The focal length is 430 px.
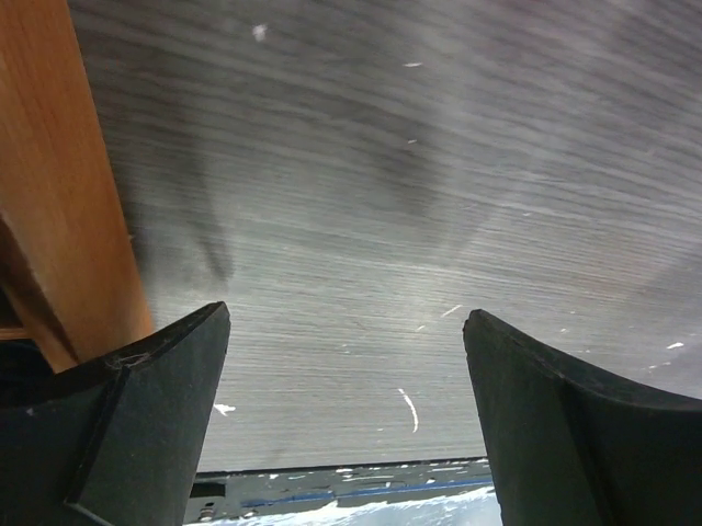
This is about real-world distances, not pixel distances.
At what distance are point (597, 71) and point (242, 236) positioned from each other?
4.40 inches

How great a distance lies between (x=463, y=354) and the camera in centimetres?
22.7

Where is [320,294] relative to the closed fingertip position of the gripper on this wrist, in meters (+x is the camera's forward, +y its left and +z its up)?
(0.017, 0.009, 0.006)

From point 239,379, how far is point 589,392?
164 mm

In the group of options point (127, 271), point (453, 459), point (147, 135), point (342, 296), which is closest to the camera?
point (147, 135)

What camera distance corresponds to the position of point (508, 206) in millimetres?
148

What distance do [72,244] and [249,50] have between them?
0.190 ft

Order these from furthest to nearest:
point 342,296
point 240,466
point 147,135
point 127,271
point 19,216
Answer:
1. point 240,466
2. point 342,296
3. point 127,271
4. point 147,135
5. point 19,216

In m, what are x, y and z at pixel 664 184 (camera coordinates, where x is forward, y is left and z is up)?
(0.154, -0.113, 0.029)

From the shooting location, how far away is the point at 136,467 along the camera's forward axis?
3.41 inches

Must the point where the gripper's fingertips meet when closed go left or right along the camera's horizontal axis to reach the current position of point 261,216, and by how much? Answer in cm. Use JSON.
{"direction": "left", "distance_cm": 2.5}

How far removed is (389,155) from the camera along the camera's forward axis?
12.3 cm

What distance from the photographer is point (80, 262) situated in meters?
0.097

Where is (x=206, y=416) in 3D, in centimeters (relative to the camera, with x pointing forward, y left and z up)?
(12.9, 4.4, -4.6)

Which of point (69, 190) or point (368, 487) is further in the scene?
point (368, 487)

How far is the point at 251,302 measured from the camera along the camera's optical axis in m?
0.163

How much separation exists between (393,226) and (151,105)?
0.262 feet

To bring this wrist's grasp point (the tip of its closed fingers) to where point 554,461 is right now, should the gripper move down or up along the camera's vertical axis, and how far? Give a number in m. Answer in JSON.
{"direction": "down", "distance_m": 0.022}

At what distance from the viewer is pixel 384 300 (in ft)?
0.582

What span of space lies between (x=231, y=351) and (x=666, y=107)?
0.585ft

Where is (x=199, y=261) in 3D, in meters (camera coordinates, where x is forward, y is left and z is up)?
(0.142, 0.050, 0.001)

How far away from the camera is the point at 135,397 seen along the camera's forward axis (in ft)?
0.280

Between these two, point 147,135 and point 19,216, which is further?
point 147,135

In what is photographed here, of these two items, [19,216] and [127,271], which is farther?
[127,271]

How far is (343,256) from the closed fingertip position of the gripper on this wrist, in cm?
2.0

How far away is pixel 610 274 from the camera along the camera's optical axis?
19.4cm

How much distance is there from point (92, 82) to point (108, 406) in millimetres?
70
